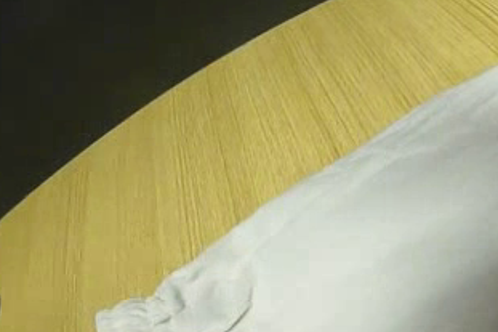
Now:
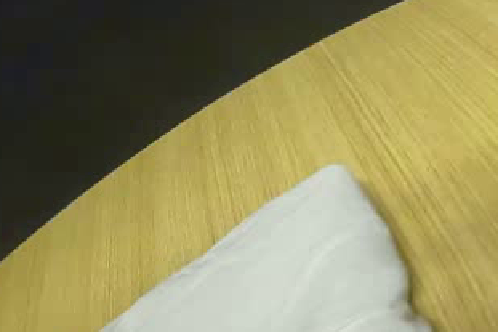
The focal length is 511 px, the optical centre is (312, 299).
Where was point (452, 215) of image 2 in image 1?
out of view
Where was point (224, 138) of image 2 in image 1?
[326, 47]
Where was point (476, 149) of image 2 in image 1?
out of view
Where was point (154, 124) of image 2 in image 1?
[229, 35]
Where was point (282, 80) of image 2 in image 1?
out of view
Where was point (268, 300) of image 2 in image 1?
[465, 203]
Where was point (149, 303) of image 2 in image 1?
[273, 218]
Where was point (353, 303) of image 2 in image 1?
out of view
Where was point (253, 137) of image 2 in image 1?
[366, 45]
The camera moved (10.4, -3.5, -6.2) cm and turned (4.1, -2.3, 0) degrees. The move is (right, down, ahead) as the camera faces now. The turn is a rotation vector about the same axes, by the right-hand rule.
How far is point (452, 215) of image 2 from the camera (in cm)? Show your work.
Same point in image 1: out of view, so can't triangulate
Estimated depth ≈ 27.8 cm
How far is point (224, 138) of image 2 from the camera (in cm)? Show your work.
Same point in image 1: (326, 47)
Lens distortion: too large to triangulate
Estimated depth ≈ 43.5 cm
